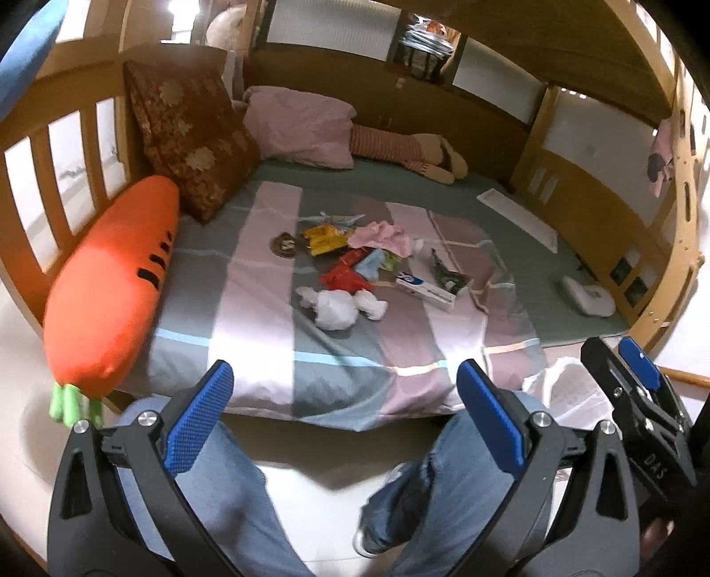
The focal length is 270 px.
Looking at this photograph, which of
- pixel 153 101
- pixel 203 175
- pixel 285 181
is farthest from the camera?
pixel 285 181

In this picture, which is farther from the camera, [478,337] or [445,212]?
[445,212]

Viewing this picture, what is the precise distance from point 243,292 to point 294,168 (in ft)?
2.07

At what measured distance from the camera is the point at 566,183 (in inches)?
45.77

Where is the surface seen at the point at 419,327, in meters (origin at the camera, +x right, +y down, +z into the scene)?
(0.144, 0.079, 0.504)

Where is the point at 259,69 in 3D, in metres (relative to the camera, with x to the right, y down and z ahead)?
(-0.466, -1.192, 1.093)

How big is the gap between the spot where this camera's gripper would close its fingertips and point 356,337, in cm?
32.8

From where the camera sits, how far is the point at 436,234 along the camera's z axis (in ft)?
2.61

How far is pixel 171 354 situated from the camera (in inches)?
13.73

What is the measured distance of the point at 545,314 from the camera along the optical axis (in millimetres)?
647

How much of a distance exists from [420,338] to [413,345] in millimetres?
25

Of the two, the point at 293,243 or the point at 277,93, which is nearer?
the point at 293,243

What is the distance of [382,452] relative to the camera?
25.20 inches

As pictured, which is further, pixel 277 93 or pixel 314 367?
pixel 277 93

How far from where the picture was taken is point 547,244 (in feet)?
3.46

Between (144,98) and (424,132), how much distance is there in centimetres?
151.5

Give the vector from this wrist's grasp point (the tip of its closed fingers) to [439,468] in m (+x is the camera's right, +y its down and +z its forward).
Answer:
(0.123, 0.201, 0.149)

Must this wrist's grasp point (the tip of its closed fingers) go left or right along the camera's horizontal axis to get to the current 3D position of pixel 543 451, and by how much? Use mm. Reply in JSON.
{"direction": "right", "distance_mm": 58}

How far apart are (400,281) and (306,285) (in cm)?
19.3

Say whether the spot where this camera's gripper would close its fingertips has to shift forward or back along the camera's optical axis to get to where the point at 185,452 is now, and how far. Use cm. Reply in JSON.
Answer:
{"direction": "back", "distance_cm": 6.6}

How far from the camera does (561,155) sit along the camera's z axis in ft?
3.99

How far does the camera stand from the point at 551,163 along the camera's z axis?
1.26 metres

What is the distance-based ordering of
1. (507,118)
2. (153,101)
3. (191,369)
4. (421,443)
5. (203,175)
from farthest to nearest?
(507,118) > (421,443) > (203,175) > (153,101) > (191,369)

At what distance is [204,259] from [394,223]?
525mm

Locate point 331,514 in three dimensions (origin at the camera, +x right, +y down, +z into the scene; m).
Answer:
(-0.031, 0.554, 0.492)

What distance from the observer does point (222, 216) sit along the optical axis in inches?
24.20

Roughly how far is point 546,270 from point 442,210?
487mm
